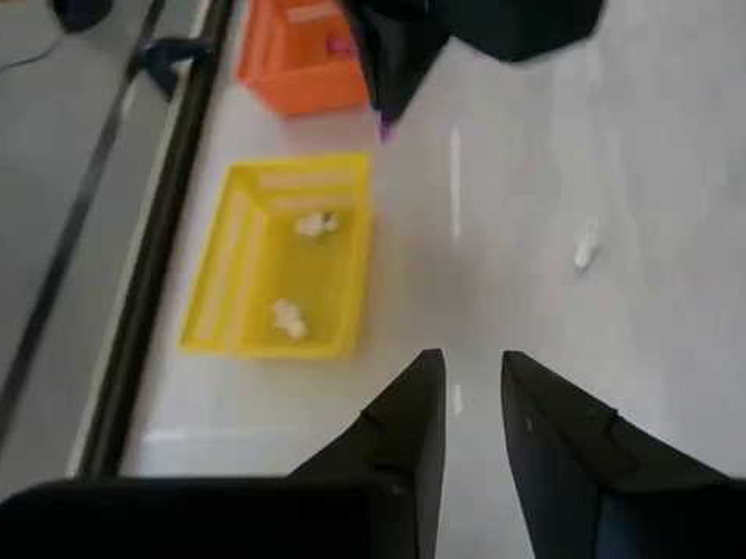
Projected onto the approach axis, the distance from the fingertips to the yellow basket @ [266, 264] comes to 282 mm.
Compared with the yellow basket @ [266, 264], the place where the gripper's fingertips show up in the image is lower.
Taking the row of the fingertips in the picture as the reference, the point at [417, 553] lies below it.
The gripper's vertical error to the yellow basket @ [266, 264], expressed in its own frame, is 65 mm down.
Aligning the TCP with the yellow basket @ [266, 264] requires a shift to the left.
